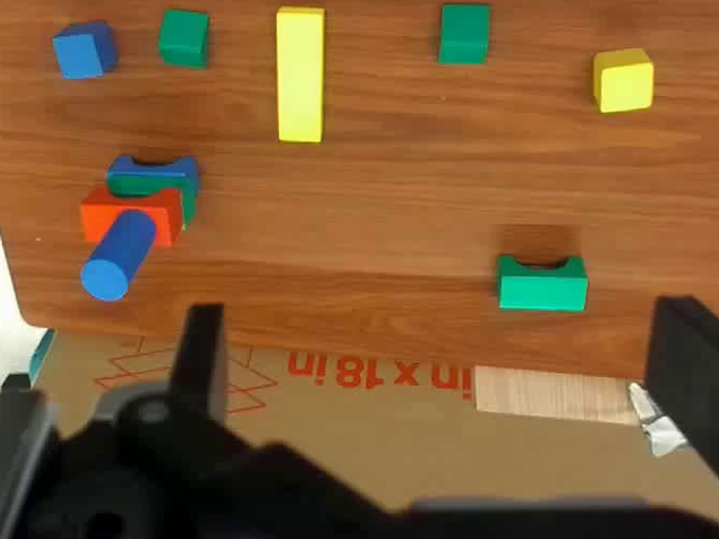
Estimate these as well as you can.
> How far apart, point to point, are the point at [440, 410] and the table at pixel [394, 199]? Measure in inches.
7.3
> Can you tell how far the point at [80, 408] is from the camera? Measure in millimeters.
633
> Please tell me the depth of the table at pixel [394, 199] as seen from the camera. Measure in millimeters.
573
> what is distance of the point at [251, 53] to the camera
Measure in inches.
20.4
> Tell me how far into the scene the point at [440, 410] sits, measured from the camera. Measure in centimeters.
64.7
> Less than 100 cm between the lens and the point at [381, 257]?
yes
